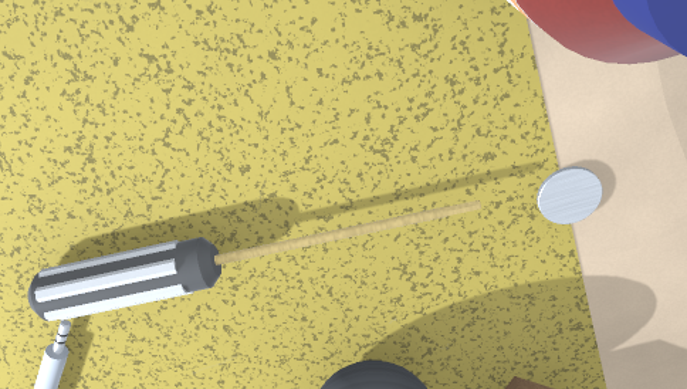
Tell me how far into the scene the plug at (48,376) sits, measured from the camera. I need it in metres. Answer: About 0.216 m from the camera.
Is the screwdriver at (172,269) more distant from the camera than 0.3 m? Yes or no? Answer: No.
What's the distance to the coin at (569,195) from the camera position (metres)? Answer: About 0.194 m.
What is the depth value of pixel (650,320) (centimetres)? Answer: Close to 22.1 cm.
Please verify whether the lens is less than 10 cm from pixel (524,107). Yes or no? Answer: No.
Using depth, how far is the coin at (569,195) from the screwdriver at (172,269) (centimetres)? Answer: I get 12.1 cm.
